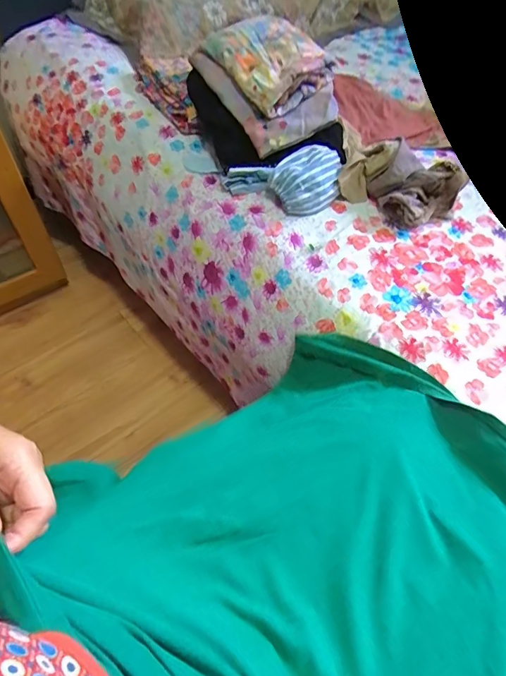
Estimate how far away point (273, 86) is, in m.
0.618
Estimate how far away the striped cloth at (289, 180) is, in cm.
65.0
